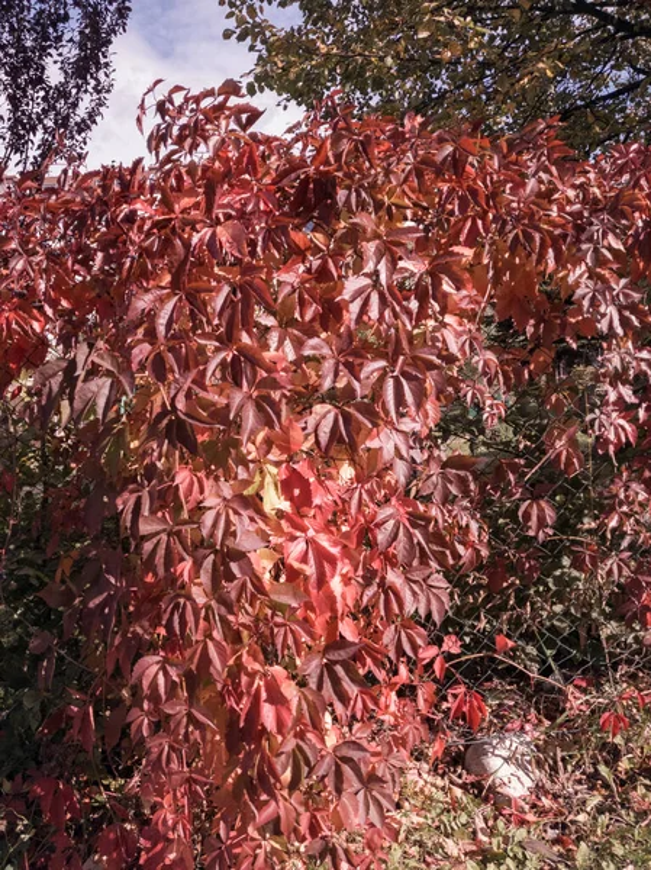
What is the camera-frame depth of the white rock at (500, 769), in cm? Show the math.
Opposite edges: (464, 764), (533, 764)
True span across the view ~ 26.5 cm
Span in pixels = 533 - 464 = 69 px
Focal length ~ 810 px
Depth = focal length * true span / span in pixels = 810 * 26.5 / 69 = 311.1 cm
